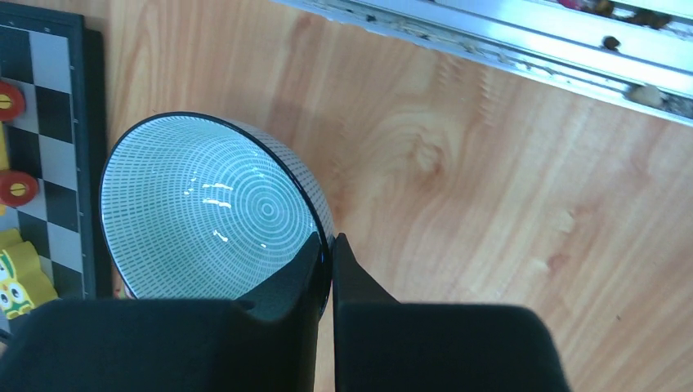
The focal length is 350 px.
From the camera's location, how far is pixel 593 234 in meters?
0.170

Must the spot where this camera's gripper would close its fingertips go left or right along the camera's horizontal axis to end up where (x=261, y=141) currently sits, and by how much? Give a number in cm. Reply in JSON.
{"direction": "left", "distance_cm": 2.3}

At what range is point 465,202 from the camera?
18.8 centimetres

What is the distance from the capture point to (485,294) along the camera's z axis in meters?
0.195

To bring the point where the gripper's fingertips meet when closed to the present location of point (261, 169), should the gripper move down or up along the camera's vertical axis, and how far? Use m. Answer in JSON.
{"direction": "up", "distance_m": 0.031}

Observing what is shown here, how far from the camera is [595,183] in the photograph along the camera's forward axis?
0.540 feet

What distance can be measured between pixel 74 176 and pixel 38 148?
1.57 inches

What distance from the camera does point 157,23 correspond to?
227 mm

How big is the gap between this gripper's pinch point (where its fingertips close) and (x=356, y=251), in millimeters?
71

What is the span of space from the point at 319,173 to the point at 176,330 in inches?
7.23

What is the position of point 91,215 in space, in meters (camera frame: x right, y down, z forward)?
(-0.192, 0.016, 0.266)

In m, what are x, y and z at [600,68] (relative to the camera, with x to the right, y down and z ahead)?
(0.115, -0.056, 0.155)

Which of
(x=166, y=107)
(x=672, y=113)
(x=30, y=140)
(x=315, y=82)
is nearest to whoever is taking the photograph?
(x=672, y=113)

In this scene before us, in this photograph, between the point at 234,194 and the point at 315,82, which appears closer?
the point at 234,194

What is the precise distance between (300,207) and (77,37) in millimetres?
199

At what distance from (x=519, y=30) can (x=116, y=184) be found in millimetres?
196

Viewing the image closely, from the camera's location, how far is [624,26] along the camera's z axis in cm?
14.9

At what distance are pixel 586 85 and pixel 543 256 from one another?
0.085 meters

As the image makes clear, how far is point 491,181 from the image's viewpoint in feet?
0.593

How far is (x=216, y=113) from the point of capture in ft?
0.749

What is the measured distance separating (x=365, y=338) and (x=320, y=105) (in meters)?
0.184

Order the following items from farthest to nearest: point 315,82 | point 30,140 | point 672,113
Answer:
point 30,140 → point 315,82 → point 672,113

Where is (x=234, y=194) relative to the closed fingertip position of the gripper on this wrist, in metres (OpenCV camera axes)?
(-0.048, -0.019, 0.025)

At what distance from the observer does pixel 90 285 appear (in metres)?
0.284

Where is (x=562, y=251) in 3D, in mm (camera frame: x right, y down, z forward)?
(111, 29, 176)

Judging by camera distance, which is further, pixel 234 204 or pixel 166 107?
pixel 166 107

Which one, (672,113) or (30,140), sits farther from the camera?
(30,140)
